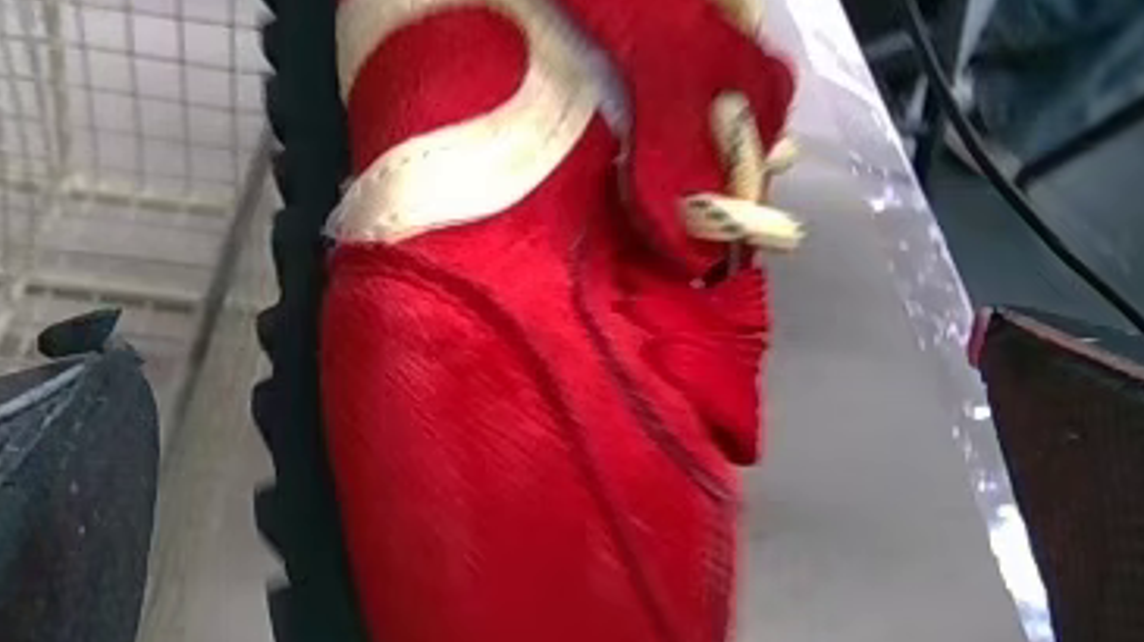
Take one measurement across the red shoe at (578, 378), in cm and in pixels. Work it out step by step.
True size ≈ 5.4 cm
Endpoints: (274, 377), (757, 380)
Size in pixels = sqrt((757 - 274)^2 + (380 - 377)^2) = 483 px
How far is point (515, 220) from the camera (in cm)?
13.5
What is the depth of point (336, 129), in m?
0.16
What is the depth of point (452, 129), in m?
0.14
